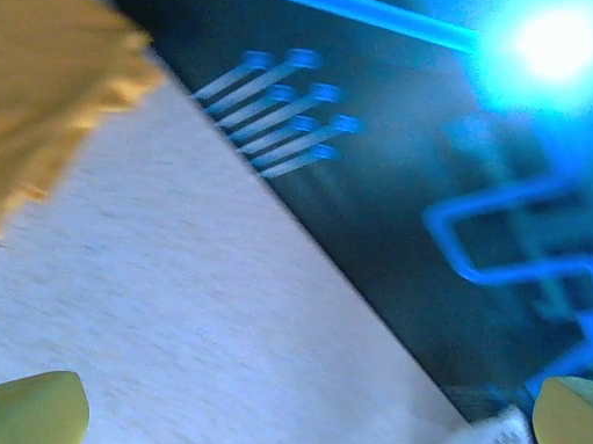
> The t-shirt at <13, 94> is how far from the camera?
[1] 7.7 in [2] 11.3 in
[2] 11.3 in
> The spot at <485, 66> is how far from the camera?
[1] 6.7 in [2] 61.2 in [3] 29.3 in [4] 14.0 in
[4] 14.0 in
> The spot at <29, 106> is how far from the camera?
[1] 21.9 in [2] 11.4 in [3] 42.1 in
[2] 11.4 in
